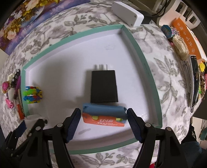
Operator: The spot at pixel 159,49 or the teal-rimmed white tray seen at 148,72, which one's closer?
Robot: The teal-rimmed white tray seen at 148,72.
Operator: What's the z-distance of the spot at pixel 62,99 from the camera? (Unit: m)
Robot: 0.144 m.
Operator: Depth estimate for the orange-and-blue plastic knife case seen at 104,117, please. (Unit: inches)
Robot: 4.2 in.
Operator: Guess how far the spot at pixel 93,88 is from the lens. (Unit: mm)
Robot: 116 mm.
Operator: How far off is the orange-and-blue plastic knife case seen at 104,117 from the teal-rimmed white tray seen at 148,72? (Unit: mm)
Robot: 107 mm.
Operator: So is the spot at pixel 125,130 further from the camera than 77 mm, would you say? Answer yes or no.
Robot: Yes.
